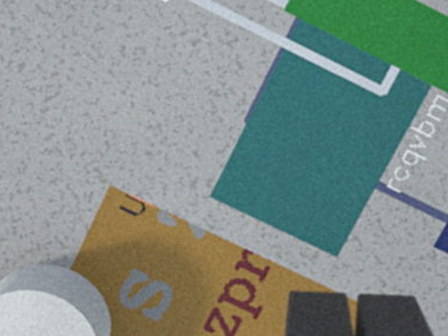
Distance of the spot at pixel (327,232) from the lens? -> about 28cm
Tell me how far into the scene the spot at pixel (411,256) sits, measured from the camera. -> about 28cm
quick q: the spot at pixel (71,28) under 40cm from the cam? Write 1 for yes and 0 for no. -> 1
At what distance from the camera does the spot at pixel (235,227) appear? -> about 28cm
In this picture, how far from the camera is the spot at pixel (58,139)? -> about 28cm
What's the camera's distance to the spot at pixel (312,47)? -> about 26cm
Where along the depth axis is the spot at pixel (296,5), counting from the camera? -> about 26cm
